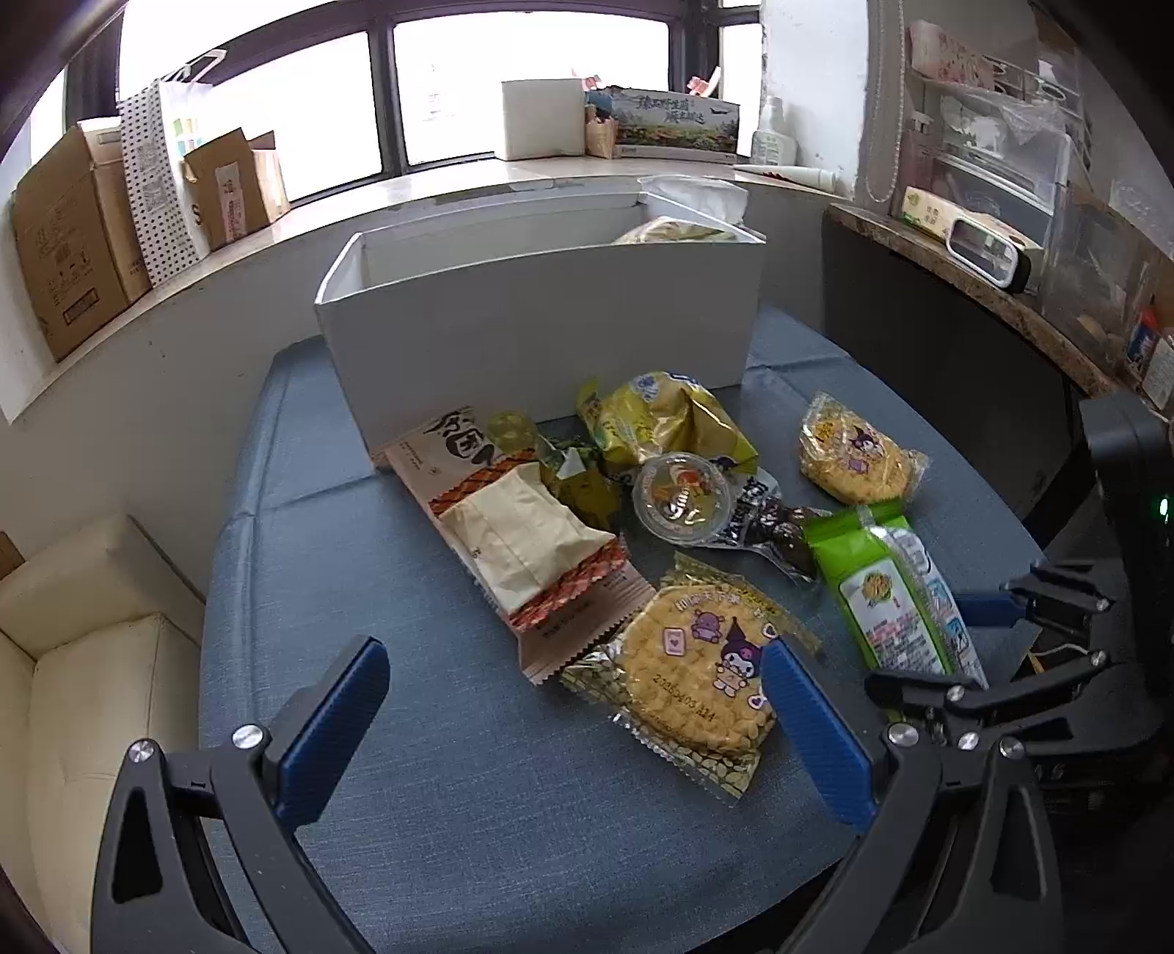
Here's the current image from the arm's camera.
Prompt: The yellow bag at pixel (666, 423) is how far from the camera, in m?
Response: 0.232

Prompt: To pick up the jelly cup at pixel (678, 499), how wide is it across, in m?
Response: 0.051

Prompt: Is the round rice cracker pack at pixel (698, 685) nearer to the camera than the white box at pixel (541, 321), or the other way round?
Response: round rice cracker pack

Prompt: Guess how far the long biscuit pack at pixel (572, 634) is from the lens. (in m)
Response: 0.186

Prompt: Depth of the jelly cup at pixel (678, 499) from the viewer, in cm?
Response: 21.6

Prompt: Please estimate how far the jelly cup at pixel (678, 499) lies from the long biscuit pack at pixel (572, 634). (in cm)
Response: 8.3

